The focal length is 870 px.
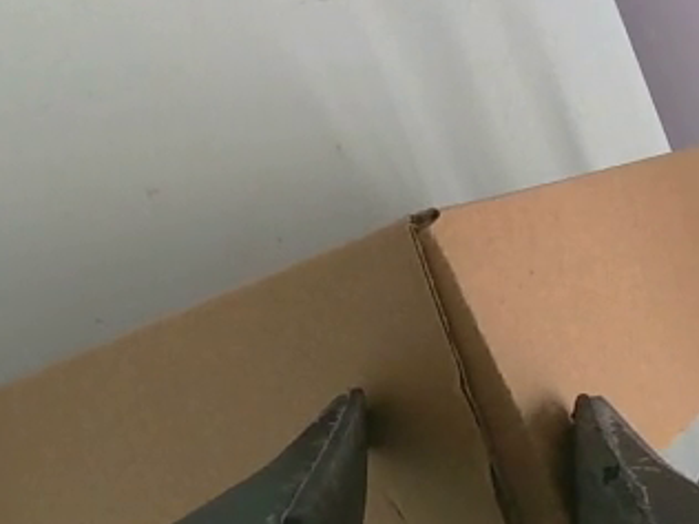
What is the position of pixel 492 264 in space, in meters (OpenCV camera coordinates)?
(0.025, 0.000, 0.149)

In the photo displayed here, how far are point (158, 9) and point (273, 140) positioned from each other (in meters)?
0.068

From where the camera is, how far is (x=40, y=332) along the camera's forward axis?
0.287 m

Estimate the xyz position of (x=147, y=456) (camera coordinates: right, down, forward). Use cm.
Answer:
(-4.4, 4.3, 19.6)

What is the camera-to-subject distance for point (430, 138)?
18.46 inches

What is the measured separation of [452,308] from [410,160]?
31.6 cm

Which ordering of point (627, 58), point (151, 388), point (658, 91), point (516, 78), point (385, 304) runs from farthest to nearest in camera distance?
point (658, 91) > point (627, 58) > point (516, 78) > point (151, 388) > point (385, 304)

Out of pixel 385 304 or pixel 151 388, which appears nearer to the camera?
pixel 385 304

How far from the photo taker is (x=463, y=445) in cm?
14.1

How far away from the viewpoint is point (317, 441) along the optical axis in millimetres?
120

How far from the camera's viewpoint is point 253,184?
369mm

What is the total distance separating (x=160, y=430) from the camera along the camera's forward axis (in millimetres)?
191

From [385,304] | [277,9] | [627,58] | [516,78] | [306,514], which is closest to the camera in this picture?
[306,514]

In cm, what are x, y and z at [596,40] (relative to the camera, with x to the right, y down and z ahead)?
(19.3, -17.3, 66.4)

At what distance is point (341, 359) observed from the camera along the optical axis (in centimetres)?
15.6

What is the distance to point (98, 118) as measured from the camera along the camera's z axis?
0.324m

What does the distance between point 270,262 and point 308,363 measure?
206 millimetres

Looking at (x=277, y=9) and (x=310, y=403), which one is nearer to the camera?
(x=310, y=403)

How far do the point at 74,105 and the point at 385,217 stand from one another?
0.158 metres

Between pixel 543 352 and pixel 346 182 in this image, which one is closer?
pixel 543 352

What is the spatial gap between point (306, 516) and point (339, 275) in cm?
6.7

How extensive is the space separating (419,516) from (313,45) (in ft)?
1.009

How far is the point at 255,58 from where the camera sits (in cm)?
38.9
